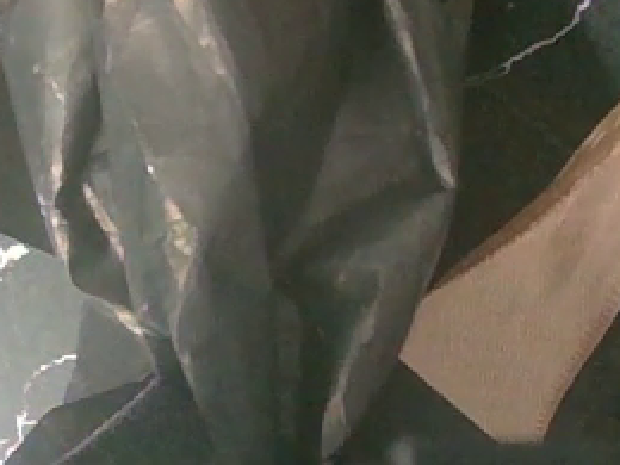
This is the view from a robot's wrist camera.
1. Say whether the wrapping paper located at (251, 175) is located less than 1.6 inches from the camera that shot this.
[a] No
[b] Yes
[a] No
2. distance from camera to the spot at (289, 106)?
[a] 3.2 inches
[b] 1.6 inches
[a] 3.2 inches
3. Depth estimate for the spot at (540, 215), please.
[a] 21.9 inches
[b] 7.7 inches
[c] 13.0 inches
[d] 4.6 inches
[d] 4.6 inches
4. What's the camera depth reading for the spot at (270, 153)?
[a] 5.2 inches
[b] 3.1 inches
[b] 3.1 inches
